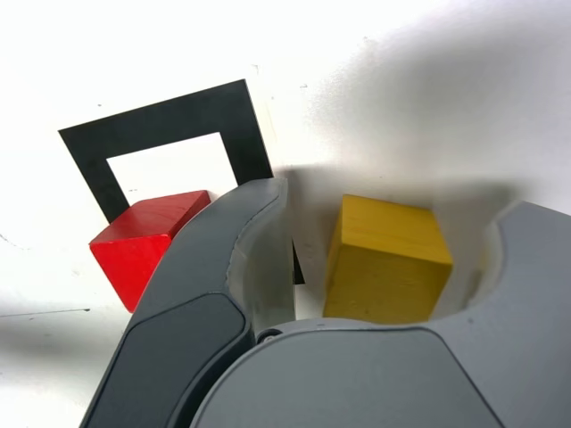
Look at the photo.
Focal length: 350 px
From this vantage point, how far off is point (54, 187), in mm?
It's 184 mm away.
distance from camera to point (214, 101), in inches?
Approximately 5.8 in.
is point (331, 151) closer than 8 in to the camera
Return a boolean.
True
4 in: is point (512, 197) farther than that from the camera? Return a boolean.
True
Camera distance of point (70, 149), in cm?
Roughly 17.1 cm.
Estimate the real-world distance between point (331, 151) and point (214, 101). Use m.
They're about 0.054 m apart.
